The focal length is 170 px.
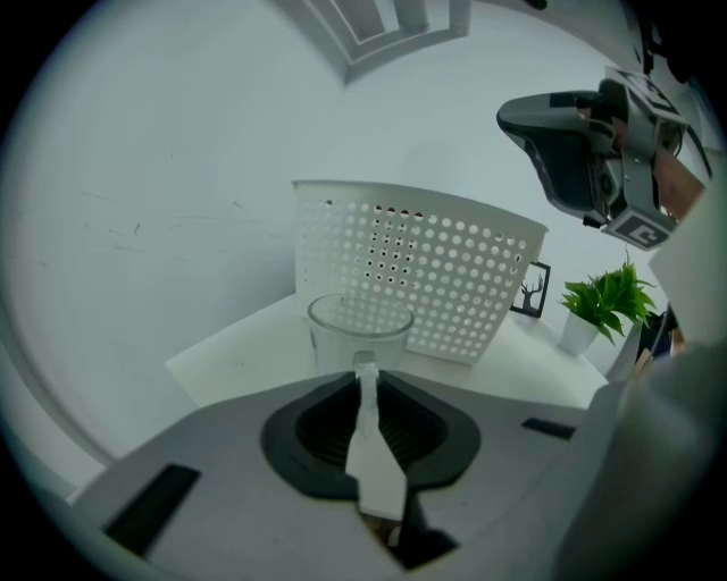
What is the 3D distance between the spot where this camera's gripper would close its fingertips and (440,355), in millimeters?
158

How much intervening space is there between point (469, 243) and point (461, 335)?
0.118 m

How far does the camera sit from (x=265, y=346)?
0.673 feet

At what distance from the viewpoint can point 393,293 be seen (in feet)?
0.686

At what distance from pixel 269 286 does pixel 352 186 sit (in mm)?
439

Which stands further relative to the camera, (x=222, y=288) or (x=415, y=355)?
(x=222, y=288)

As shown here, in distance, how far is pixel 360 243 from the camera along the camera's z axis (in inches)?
7.80

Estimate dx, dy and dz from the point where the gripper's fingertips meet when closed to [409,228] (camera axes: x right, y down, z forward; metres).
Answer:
(0.042, -0.122, 0.068)

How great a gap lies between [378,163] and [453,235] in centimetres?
51.6

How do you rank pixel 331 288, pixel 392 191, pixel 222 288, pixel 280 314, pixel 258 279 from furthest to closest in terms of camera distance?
pixel 258 279 > pixel 222 288 > pixel 280 314 > pixel 331 288 > pixel 392 191

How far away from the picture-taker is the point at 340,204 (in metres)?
0.187

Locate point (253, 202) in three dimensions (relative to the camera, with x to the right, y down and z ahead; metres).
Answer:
(-0.277, -0.225, 0.361)

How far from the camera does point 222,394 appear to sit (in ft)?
0.423

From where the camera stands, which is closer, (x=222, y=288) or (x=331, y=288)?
(x=331, y=288)

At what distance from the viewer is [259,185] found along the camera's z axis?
0.355m

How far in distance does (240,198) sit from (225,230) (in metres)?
0.085

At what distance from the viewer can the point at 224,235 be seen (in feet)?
1.062

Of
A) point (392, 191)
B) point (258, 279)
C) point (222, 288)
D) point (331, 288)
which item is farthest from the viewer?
point (258, 279)

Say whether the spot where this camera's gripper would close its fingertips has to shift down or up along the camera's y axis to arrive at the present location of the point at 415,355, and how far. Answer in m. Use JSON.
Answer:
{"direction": "down", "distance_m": 0.040}

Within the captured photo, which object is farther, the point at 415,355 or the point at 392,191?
the point at 415,355

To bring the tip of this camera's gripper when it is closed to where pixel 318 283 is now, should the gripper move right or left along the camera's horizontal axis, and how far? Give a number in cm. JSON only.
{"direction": "left", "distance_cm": 7.1}

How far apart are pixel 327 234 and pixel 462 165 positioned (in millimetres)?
555

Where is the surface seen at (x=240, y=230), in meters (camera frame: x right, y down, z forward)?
(-0.306, -0.150, 0.359)

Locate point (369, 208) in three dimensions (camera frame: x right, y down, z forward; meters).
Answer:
(0.006, -0.093, 0.180)

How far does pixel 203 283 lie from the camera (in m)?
0.306

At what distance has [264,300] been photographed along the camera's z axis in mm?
490

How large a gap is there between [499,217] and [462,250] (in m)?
0.054
